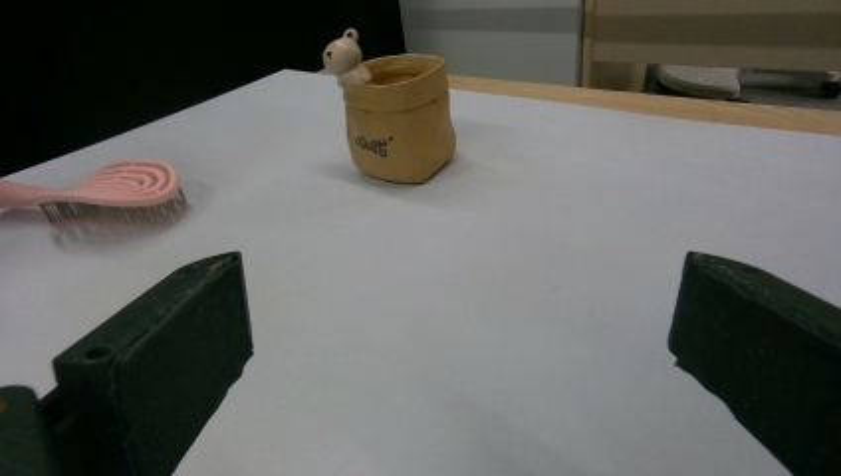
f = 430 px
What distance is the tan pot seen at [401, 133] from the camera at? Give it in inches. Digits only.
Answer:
11.8
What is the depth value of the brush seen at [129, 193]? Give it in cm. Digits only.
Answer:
33.0
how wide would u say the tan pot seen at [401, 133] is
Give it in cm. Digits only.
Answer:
7.4
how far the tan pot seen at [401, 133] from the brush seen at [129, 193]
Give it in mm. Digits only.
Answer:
217
